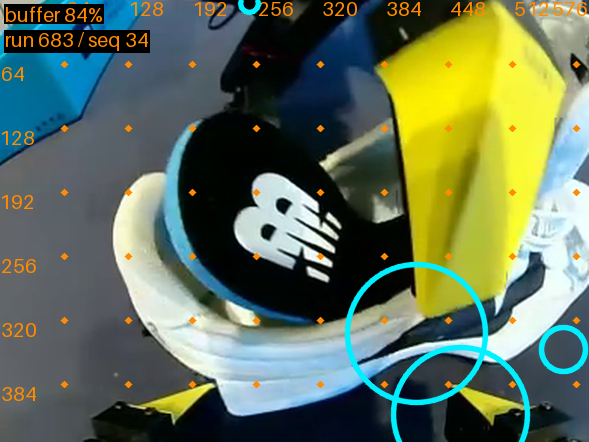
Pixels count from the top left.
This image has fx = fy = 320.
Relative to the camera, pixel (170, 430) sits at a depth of 6.5 cm.
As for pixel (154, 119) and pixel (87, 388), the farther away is pixel (154, 119).
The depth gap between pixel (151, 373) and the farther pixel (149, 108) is 13.1 cm.
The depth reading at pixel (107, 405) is 16.3 cm.
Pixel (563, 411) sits 13.3 cm from the camera.
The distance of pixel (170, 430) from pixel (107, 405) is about 15.3 cm.
